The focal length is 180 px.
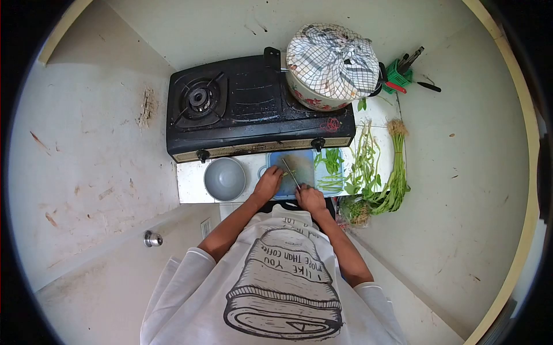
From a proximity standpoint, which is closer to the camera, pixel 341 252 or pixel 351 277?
pixel 351 277

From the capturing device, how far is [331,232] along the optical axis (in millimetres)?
503

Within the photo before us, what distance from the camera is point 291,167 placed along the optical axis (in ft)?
2.20

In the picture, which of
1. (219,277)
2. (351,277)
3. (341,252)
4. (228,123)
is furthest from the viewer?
(228,123)

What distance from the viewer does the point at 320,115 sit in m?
0.57

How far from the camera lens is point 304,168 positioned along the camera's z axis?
26.50 inches

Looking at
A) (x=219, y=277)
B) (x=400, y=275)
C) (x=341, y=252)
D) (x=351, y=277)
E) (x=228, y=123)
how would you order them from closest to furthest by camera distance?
(x=219, y=277) < (x=351, y=277) < (x=341, y=252) < (x=228, y=123) < (x=400, y=275)

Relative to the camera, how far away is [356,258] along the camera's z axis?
0.41 m

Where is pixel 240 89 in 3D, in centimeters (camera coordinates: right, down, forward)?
(-13.9, -31.4, 55.4)

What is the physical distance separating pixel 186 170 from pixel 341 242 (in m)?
0.66

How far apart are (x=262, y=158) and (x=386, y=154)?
568mm

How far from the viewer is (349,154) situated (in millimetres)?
707

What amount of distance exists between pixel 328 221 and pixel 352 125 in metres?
0.35

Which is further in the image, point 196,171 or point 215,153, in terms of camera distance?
point 196,171

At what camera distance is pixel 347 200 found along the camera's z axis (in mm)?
1086

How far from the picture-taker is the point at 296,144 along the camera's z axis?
0.63 m

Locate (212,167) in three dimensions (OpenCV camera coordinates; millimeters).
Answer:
(-265, -46, 659)

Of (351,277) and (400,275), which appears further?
(400,275)

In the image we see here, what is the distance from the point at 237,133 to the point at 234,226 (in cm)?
30.5

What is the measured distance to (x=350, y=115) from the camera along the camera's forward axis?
0.58m

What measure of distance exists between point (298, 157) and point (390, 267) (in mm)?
832

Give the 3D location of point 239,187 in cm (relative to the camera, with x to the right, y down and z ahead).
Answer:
(-16.5, 3.6, 70.3)

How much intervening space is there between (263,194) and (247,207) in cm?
7.3
